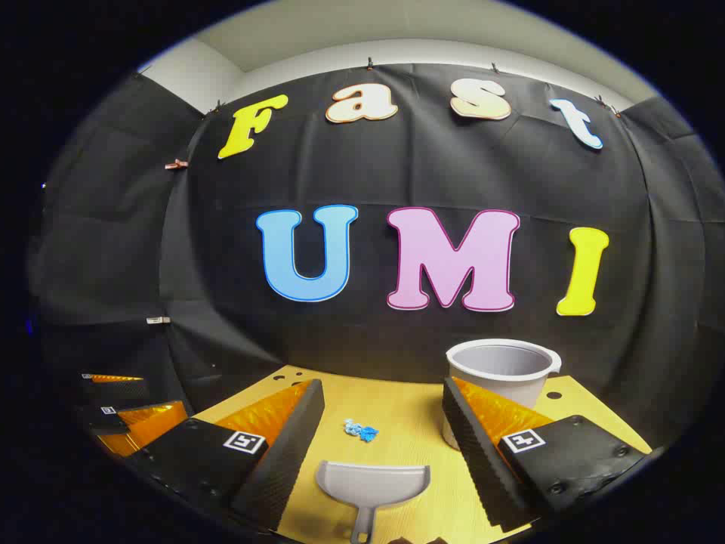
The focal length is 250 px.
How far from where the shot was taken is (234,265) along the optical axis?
71.3 cm

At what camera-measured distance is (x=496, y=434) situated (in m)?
0.068

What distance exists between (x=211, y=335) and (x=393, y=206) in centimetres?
76.8

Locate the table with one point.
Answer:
(409, 422)

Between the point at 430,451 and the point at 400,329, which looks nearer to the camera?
the point at 430,451

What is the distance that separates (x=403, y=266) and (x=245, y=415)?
56.5 centimetres

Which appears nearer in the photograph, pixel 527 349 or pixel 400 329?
pixel 527 349

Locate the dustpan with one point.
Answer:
(374, 484)

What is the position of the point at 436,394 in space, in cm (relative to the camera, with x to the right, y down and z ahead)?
(21.6, 41.9, 61.9)

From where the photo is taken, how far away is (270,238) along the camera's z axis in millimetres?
673

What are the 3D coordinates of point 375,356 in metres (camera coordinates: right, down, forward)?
(0.037, 0.290, 0.691)

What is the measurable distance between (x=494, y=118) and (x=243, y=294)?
1.038 metres

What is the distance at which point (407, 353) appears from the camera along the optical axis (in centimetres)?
66.7

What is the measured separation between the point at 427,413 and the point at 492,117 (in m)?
1.011

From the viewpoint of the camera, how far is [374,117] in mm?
597

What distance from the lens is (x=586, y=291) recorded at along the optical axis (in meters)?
0.492

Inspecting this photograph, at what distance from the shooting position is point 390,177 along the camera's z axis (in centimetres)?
60.5

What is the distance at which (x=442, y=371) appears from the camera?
65.3cm
